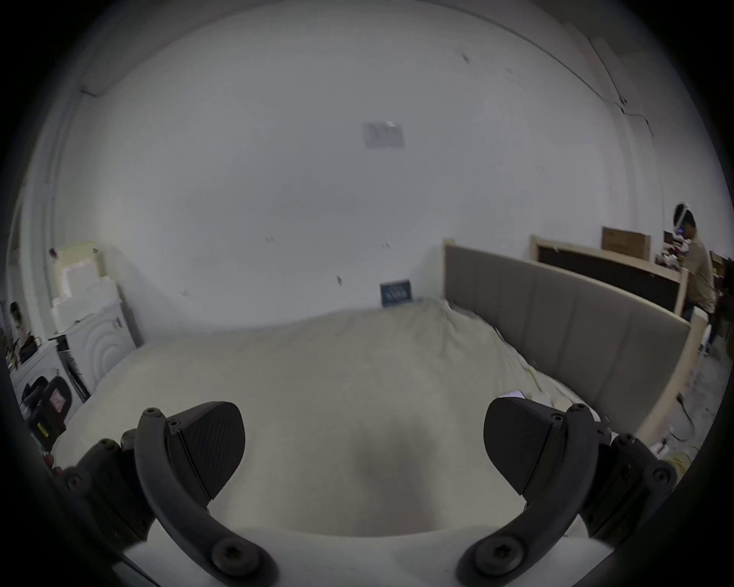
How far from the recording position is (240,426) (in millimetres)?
77

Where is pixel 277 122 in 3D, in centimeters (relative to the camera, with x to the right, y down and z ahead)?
(-48.1, -92.1, 86.3)

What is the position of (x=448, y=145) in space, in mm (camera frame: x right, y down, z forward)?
(476, -871, 1027)

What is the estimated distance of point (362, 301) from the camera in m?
1.225

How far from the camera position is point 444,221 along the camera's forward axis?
116.2cm

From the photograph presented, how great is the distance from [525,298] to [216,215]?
144.1cm

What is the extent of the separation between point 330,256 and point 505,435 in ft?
3.679

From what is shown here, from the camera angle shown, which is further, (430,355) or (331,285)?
(331,285)

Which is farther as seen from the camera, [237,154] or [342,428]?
[237,154]

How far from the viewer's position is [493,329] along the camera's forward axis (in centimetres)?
69.7

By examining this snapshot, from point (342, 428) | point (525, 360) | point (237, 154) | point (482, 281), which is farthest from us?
point (237, 154)

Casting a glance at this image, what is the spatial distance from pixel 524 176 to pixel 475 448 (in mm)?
1660

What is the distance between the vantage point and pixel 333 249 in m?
1.120

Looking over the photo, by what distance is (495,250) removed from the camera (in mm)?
1264

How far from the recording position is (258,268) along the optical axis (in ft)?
3.539

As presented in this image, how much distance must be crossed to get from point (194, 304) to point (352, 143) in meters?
1.314

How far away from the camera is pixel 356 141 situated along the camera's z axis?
967mm

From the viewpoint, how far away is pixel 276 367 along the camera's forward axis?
722mm

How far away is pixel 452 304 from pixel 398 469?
849 millimetres

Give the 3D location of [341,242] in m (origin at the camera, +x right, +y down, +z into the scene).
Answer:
(-0.138, -0.273, 1.115)

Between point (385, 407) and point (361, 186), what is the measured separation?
101.1 cm

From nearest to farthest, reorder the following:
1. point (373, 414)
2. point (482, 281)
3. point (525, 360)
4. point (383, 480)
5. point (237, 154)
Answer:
point (383, 480)
point (373, 414)
point (525, 360)
point (482, 281)
point (237, 154)

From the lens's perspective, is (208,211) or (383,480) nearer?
(383,480)
